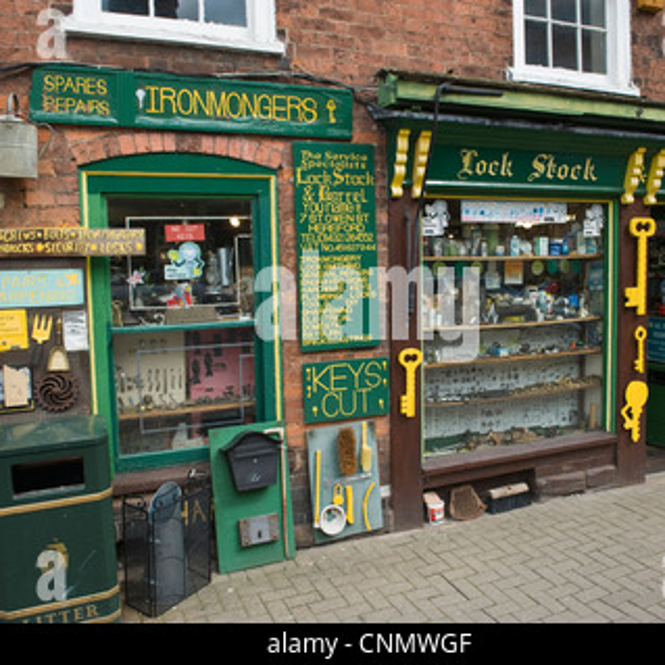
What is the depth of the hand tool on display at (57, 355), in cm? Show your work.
Endpoints: (58, 342), (58, 372)
Actual size ~ 20.2 cm
Apparent size = 372 - 342 = 30 px
Focal length ~ 650 px
Distance = focal length * actual size / apparent size = 650 * 20.2 / 30 = 437.7 cm
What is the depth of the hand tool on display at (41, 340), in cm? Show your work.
Endpoints: (43, 314), (38, 362)
Actual size ~ 32.6 cm
Apparent size = sqrt((43 - 38)**2 + (362 - 314)**2) = 48 px
Distance = focal length * actual size / apparent size = 650 * 32.6 / 48 = 441.5 cm
